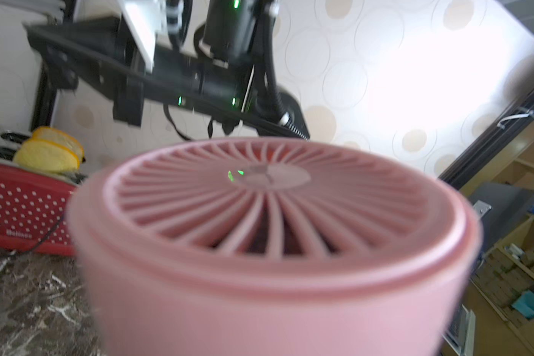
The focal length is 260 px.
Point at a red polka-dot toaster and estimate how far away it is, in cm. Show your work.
Pixel: (2, 207)
Endpoints: (0, 246), (18, 133)
Span in pixels = sqrt((18 - 0)**2 + (246 - 133)**2) = 114 px
Physical span ~ 23.2 cm
Depth = focal length * physical span / span in pixels = 260 * 23.2 / 114 = 52.9 cm
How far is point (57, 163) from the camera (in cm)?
54.3
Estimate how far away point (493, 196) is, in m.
0.635
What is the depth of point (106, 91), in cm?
26.8
